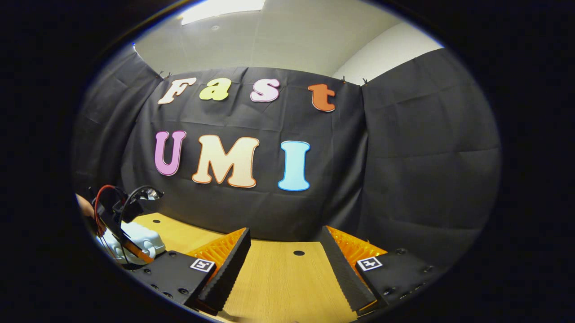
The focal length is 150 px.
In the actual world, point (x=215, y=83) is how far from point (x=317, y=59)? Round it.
192 cm.
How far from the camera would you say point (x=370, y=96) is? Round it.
85 cm.
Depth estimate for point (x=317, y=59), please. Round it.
171 cm.
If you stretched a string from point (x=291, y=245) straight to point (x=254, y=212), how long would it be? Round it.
28 cm.
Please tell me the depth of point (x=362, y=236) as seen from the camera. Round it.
70 cm.
